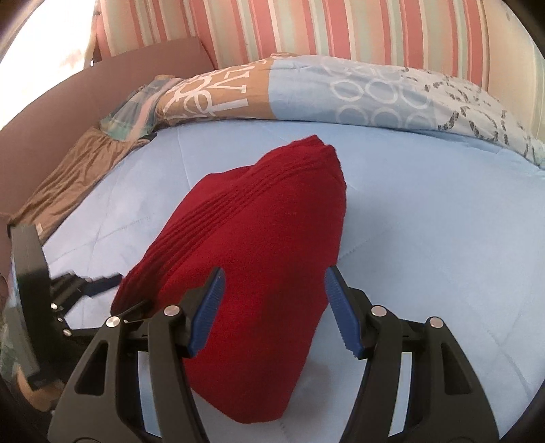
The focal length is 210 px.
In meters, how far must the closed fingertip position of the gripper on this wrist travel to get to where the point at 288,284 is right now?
0.036

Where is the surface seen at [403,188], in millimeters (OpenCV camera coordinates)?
(224, -51, 311)

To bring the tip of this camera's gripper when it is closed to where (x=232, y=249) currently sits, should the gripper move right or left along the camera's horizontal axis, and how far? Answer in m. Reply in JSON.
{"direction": "left", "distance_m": 0.035}

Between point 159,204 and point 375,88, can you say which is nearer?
point 159,204

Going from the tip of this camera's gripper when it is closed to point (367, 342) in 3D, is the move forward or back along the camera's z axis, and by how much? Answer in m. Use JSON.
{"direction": "back", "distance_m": 0.068}

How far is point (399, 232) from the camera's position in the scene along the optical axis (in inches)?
9.86

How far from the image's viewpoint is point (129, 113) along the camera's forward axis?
80.0 cm

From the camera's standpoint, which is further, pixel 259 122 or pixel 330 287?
pixel 259 122

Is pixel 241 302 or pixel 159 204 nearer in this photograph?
pixel 241 302

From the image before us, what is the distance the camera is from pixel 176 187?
0.420 meters

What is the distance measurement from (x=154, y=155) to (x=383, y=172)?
659 millimetres

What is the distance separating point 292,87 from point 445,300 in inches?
24.32

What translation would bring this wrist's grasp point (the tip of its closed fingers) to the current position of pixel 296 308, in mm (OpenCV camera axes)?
(17, 35, 26)

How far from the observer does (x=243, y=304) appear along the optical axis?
147mm

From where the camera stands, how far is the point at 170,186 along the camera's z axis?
1.398ft

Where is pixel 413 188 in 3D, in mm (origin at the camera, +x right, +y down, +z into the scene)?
(245, -51, 306)

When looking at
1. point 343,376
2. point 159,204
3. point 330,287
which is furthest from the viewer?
point 159,204

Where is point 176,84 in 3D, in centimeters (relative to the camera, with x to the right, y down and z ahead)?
(-48.2, -66.4, 81.5)

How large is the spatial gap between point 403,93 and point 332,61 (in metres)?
0.327

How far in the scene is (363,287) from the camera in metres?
0.208

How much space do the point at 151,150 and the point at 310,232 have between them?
2.317ft

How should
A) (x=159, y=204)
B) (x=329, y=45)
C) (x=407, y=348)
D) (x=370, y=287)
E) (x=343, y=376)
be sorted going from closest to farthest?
(x=407, y=348) < (x=343, y=376) < (x=370, y=287) < (x=159, y=204) < (x=329, y=45)

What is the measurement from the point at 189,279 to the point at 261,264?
0.222 feet

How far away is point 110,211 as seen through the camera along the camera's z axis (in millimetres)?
406

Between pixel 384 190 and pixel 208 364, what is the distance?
33.8 centimetres

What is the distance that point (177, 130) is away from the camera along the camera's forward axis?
2.470 feet

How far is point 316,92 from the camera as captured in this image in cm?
51.1
